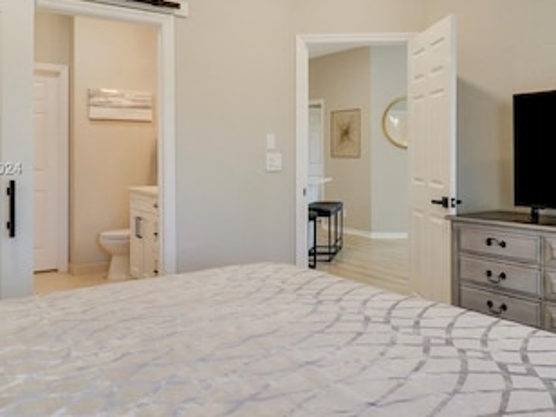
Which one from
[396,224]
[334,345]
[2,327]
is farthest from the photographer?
[396,224]

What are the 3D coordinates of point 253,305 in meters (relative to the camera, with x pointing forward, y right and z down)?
(1.79, -0.06, 0.31)

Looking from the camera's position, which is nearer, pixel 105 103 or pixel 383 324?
pixel 383 324

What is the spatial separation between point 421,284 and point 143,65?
3.98 m

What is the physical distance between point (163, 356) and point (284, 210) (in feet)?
9.24

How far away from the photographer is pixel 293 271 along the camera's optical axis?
227 centimetres

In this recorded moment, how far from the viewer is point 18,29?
3.15 m

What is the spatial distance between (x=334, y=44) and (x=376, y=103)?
3917 mm

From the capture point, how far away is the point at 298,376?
1.19m

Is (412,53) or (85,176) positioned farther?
(85,176)

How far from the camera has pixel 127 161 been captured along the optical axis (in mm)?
6075

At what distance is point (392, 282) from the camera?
16.8ft

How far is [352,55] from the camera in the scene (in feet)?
26.3

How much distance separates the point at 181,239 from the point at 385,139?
478 centimetres

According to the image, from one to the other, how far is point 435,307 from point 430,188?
6.52ft

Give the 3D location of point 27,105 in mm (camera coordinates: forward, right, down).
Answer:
(3230, -1359, -586)

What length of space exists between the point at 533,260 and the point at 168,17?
2729 mm

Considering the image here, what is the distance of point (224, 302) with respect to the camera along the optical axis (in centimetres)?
185

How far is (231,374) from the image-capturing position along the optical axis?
1.23 metres

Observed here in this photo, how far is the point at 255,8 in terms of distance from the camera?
3.91 meters

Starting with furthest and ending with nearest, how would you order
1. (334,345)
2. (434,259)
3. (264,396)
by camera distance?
(434,259), (334,345), (264,396)

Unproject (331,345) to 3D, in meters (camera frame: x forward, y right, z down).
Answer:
(1.37, 0.14, 0.34)

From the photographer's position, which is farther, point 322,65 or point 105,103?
point 322,65
